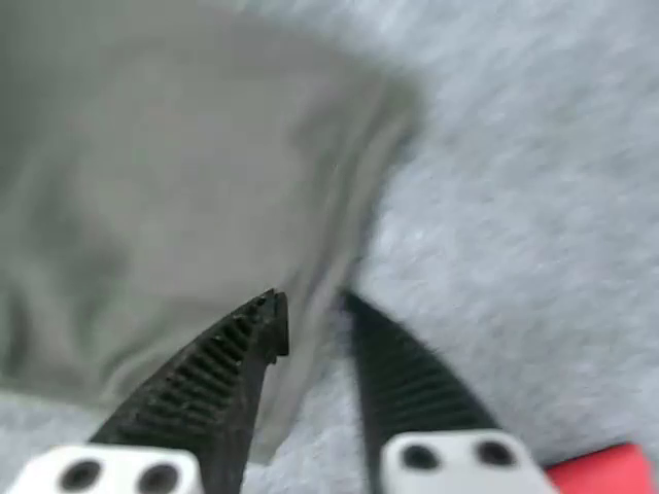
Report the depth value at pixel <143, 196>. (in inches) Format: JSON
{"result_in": 7.2}
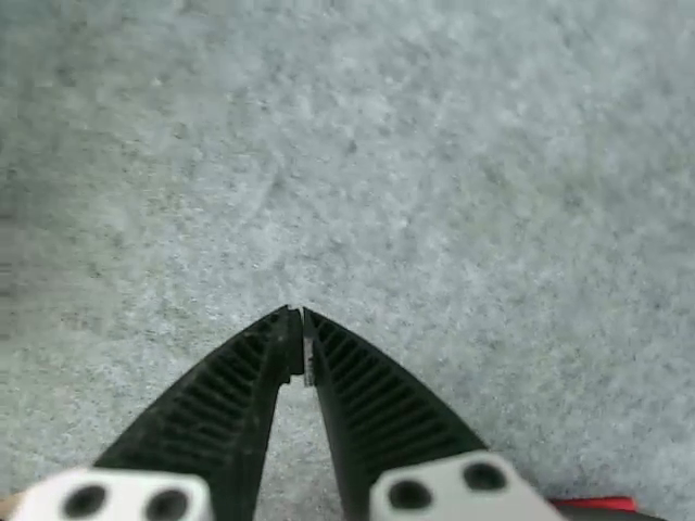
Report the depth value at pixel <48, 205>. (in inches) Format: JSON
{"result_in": 7.9}
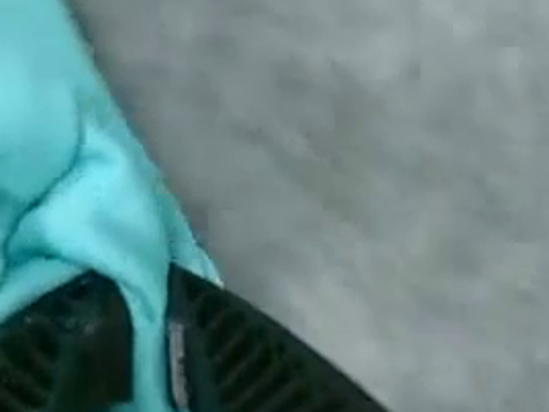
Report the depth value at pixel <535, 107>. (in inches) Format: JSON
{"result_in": 7.0}
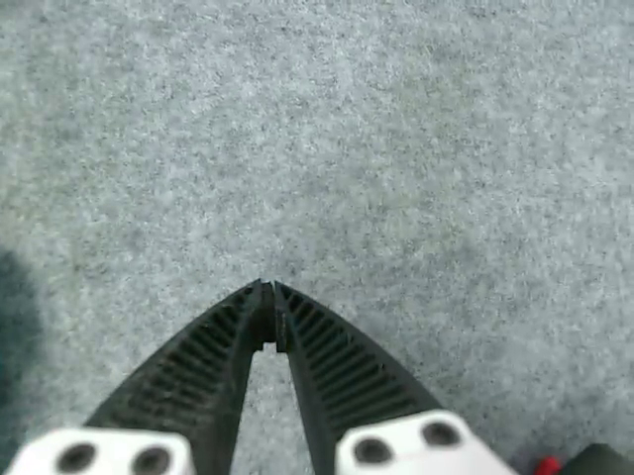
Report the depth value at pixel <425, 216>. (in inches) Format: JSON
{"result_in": 7.4}
